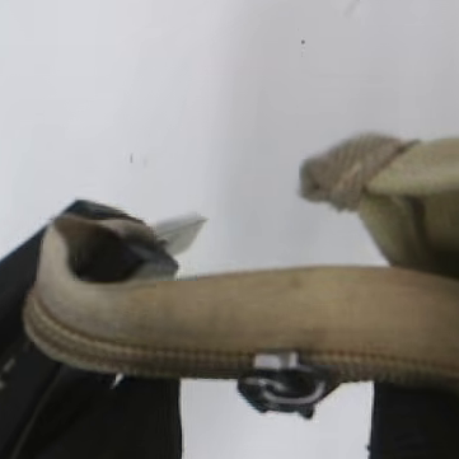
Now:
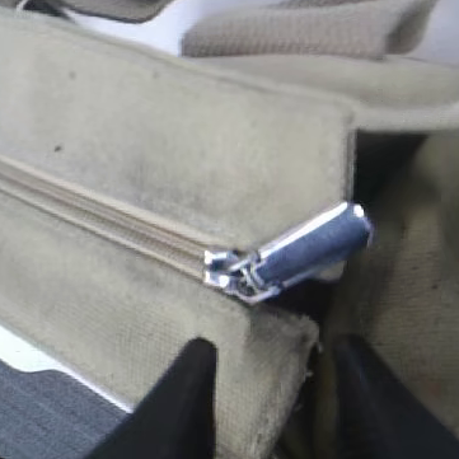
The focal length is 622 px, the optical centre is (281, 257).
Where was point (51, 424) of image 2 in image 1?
out of view
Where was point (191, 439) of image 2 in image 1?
on the gripper
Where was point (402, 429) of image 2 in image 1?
on the gripper
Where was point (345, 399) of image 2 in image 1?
on the gripper
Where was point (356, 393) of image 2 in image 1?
on the gripper
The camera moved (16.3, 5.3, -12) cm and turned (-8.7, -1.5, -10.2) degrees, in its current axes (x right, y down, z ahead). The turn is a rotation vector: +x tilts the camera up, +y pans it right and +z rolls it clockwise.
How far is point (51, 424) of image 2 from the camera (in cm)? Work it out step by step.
In image 1: out of view, so can't triangulate
Depth ≈ 165.9 cm
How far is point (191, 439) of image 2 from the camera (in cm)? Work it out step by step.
In image 1: it moves with the camera, so can't triangulate
Depth ≈ 9.4 cm
